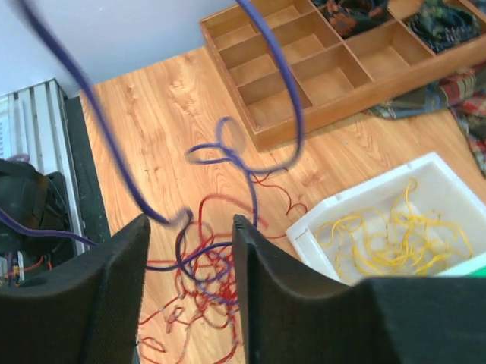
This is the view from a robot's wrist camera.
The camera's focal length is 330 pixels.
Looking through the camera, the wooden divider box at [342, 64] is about 49.1 centimeters away.
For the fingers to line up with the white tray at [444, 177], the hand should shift 26.2 centimeters right.
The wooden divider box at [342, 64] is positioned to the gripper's right.
